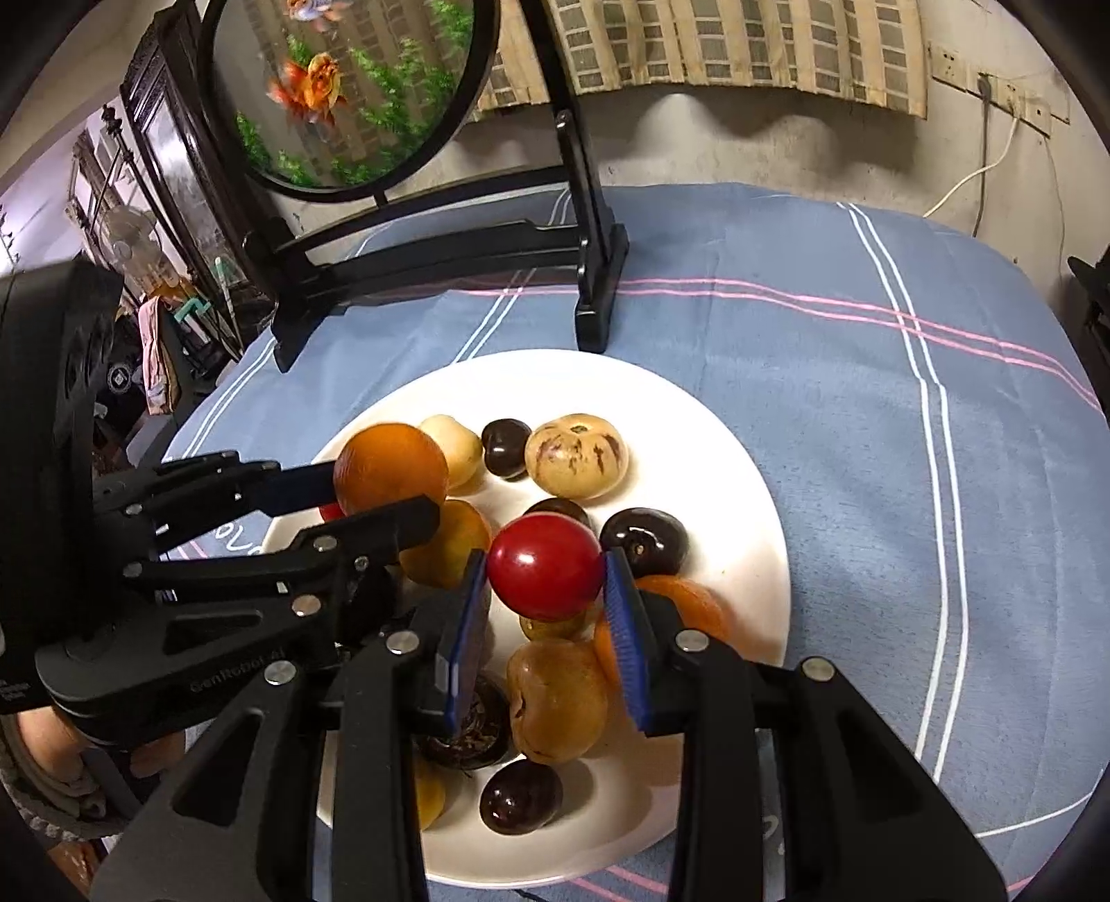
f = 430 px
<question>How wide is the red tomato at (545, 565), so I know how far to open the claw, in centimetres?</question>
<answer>About 3.1 cm, judging by the image.</answer>
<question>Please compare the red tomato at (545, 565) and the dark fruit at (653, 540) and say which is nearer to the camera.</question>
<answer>The red tomato is nearer.</answer>
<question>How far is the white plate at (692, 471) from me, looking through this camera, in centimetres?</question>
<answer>Roughly 17.5 cm.</answer>
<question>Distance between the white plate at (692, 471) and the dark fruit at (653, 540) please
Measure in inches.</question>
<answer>The distance is about 1.6 in.</answer>
